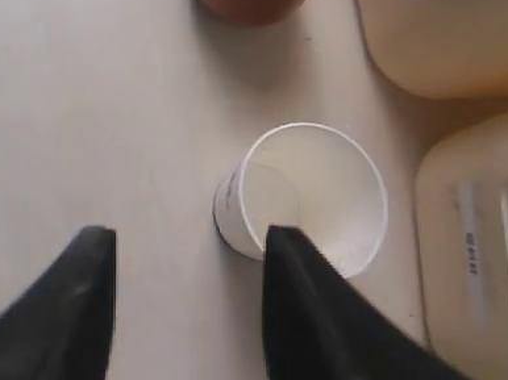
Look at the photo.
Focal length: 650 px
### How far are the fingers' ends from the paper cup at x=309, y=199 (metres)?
0.253 m from the fingertips.

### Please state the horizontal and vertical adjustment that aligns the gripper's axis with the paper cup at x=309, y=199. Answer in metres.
Move 0.066 m right and 0.108 m down.

